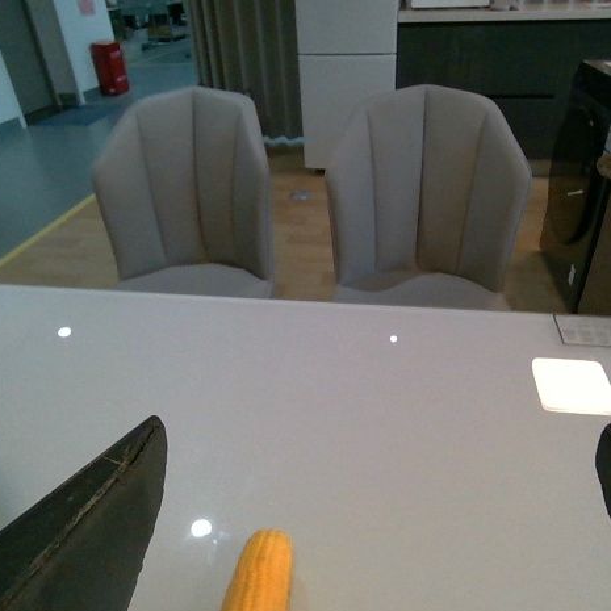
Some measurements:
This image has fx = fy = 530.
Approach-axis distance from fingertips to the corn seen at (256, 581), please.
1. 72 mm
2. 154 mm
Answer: 2. 154 mm
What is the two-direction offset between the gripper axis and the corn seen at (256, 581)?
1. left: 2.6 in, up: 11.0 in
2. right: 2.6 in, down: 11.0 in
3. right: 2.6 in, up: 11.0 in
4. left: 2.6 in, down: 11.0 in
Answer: 4. left: 2.6 in, down: 11.0 in
